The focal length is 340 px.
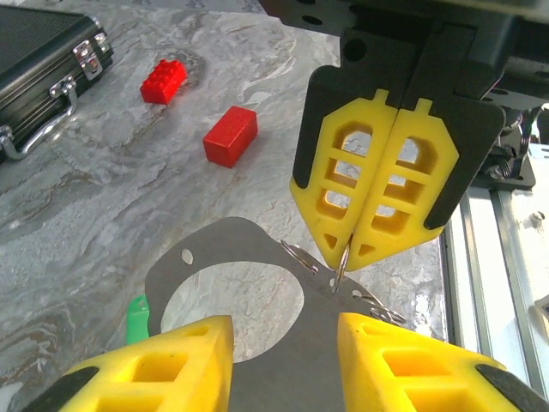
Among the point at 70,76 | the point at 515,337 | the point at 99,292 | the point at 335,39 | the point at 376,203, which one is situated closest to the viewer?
the point at 376,203

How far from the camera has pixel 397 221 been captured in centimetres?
11.0

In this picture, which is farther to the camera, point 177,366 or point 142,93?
point 142,93

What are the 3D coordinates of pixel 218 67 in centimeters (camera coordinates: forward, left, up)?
(45.9, 8.3, 19.0)

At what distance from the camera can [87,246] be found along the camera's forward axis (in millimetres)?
292

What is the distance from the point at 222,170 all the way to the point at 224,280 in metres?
0.121

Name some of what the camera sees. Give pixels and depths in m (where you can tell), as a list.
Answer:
- green-tagged key (137, 313)
- plain red block (230, 135): 0.332 m
- studded red block (163, 81): 0.406 m

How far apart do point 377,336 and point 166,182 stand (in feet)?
0.972

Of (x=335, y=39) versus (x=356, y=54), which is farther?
(x=335, y=39)

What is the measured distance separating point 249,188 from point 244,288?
0.103m

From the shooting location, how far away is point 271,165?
34.5 centimetres

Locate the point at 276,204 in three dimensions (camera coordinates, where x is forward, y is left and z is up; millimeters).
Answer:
(314, 2, 2)

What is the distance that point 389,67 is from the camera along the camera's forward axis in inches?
3.47

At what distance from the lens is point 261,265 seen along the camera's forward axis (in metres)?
0.277

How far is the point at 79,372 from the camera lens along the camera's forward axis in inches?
2.49

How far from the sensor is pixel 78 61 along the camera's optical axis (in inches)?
15.64

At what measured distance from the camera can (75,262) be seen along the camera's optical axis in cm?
28.3

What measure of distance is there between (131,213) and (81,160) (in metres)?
0.101
